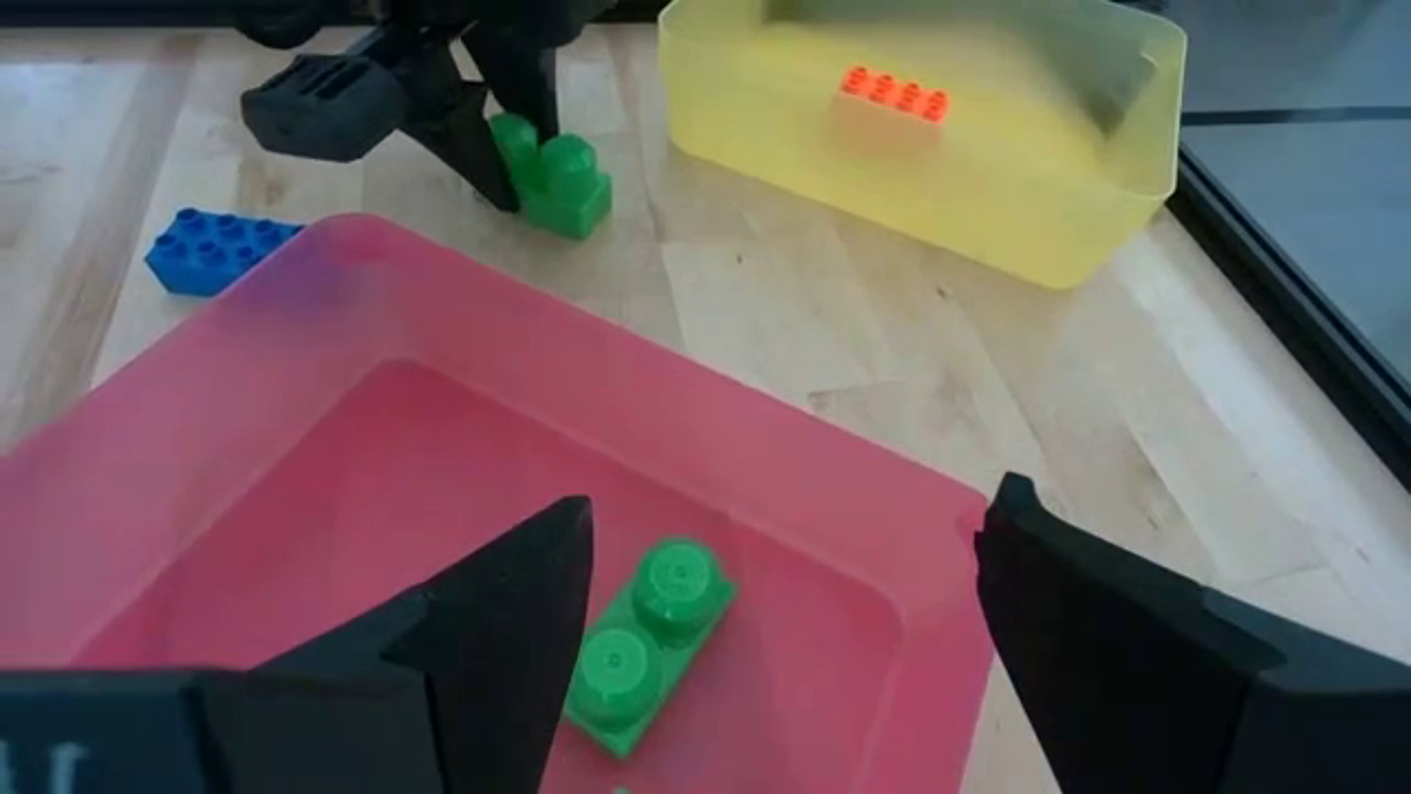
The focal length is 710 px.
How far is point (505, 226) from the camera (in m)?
0.35
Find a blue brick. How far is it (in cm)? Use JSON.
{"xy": [208, 245], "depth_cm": 29.5}
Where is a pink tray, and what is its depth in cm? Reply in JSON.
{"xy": [384, 398], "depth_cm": 28.4}
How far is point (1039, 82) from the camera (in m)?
0.45
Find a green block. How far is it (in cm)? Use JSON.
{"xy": [653, 627], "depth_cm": 21.5}
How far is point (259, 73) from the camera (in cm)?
39.8
